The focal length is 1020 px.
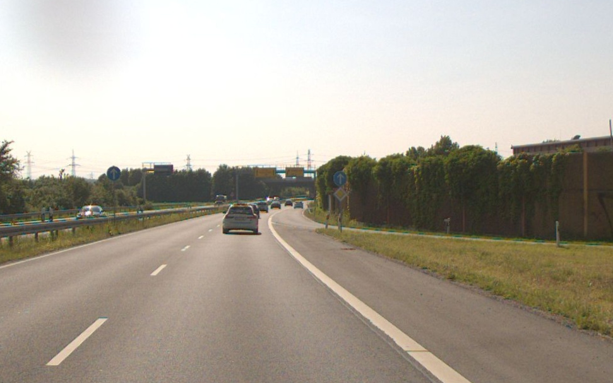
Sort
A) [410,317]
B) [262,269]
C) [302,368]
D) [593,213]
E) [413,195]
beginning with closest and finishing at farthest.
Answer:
[302,368], [410,317], [262,269], [593,213], [413,195]

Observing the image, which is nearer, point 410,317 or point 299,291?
point 410,317

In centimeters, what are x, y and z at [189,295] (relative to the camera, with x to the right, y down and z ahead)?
(-196, 167, 1699)

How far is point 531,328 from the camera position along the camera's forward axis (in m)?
13.1

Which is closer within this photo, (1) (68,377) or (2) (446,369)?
(1) (68,377)

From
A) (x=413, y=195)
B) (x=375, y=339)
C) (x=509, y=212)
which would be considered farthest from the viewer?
(x=413, y=195)

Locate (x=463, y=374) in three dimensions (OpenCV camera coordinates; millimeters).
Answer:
(1428, 1590, 9350)

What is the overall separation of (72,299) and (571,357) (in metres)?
8.19

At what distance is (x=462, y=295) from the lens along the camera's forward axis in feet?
57.5

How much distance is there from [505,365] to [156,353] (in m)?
3.47

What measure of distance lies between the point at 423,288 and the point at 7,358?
10.4 meters

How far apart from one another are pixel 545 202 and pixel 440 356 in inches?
1960

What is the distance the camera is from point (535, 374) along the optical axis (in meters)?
9.43

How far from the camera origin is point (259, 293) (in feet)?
57.6

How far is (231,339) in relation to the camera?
11417 mm

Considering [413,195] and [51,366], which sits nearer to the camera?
[51,366]

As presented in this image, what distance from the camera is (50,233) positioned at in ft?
123

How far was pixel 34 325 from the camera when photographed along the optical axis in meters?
12.4

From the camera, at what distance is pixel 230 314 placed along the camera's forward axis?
46.1ft

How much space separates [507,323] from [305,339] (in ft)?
10.8

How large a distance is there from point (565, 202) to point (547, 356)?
48.3 metres

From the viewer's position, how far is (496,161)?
203 ft

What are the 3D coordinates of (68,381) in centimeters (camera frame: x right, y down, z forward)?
(-204, 155, 862)
